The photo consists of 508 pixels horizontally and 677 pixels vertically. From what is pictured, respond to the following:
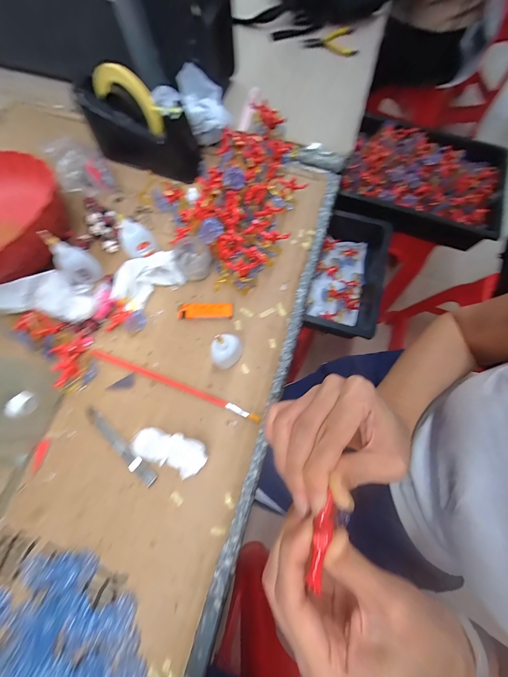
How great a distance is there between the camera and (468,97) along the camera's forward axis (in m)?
1.375

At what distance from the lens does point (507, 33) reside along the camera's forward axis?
1.054 metres

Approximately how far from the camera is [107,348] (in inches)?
15.38

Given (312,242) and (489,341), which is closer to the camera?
(489,341)

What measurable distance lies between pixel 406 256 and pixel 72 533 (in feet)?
3.390

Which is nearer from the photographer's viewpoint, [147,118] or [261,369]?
[261,369]

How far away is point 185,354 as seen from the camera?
0.384 meters

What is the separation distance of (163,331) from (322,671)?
0.362m

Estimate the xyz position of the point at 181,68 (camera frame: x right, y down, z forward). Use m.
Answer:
(-0.124, -0.461, 0.449)

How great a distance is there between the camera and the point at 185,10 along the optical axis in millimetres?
390

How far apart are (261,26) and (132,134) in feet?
1.577

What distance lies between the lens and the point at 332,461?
0.161m

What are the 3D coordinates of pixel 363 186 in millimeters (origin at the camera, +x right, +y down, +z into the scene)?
(293, -406, 701)

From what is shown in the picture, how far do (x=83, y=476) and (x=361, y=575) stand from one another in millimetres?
340

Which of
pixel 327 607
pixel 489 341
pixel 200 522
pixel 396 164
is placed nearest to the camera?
pixel 327 607

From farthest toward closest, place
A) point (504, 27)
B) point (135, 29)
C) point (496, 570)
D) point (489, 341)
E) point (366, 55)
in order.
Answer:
point (504, 27)
point (366, 55)
point (135, 29)
point (489, 341)
point (496, 570)

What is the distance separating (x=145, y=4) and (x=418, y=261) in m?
0.883

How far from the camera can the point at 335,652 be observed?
0.440ft

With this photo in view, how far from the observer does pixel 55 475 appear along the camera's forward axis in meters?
0.335

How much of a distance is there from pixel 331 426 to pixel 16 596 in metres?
0.432

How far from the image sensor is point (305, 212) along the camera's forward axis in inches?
18.13

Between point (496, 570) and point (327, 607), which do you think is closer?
point (327, 607)

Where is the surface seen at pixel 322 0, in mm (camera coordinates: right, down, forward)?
(160, -786, 612)
